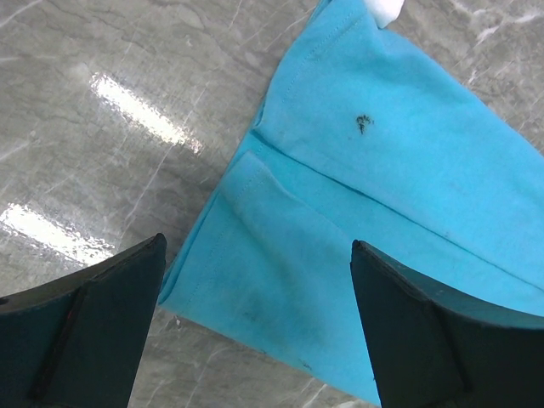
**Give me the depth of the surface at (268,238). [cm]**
20.5 centimeters.

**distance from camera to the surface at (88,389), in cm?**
8.9 centimeters.

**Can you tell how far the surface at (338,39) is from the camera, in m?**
0.188 meters.

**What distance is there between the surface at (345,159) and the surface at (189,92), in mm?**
103 millimeters.

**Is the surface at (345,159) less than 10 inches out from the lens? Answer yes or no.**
Yes.

